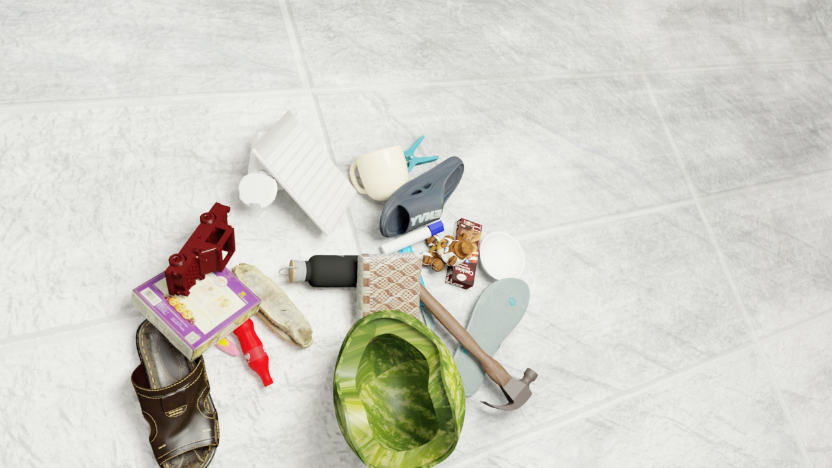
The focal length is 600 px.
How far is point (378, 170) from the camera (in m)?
1.15
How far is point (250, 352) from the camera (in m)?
1.00
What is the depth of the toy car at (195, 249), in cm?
97.9
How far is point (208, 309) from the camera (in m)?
0.96
